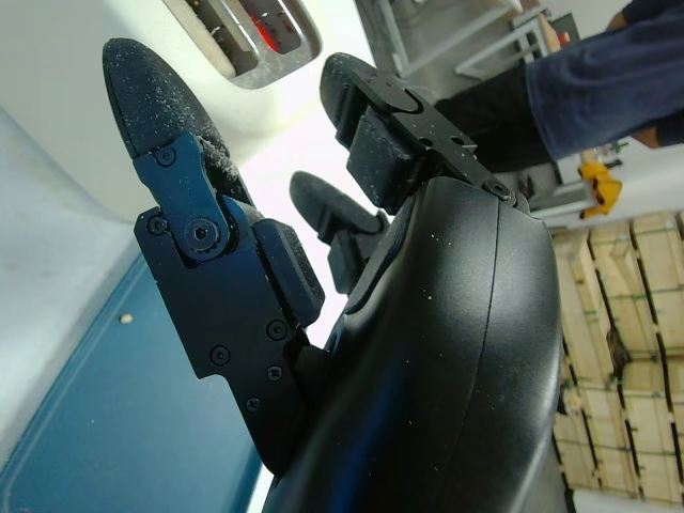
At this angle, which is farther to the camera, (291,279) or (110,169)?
(110,169)

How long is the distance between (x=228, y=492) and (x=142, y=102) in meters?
0.284

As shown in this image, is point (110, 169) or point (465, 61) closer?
point (110, 169)

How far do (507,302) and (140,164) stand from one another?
8.1 cm

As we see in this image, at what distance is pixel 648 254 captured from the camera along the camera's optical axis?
204.7 centimetres

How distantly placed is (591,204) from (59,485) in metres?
2.884

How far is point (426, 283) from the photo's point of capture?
0.062 metres

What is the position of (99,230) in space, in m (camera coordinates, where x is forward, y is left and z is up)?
(0.219, 0.158, 0.014)

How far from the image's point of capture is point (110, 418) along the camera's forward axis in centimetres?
20.3

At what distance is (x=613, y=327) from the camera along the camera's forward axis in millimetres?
2252

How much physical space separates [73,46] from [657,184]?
10.374 ft

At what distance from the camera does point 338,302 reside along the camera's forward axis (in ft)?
1.180

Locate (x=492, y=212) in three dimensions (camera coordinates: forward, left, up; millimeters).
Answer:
(73, -37, 9)

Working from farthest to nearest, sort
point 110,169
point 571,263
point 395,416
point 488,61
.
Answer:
point 488,61 → point 571,263 → point 110,169 → point 395,416

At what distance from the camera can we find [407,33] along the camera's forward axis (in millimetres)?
1937

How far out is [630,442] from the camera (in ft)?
6.778

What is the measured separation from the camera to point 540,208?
2.519m

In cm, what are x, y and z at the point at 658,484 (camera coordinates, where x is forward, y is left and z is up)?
(198.3, -217.7, -155.0)

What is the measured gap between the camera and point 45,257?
0.197 meters

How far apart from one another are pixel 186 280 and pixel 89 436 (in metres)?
0.201

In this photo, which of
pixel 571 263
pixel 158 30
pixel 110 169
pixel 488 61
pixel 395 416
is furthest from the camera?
pixel 488 61

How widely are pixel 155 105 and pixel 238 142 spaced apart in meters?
0.075

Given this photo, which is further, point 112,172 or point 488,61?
point 488,61
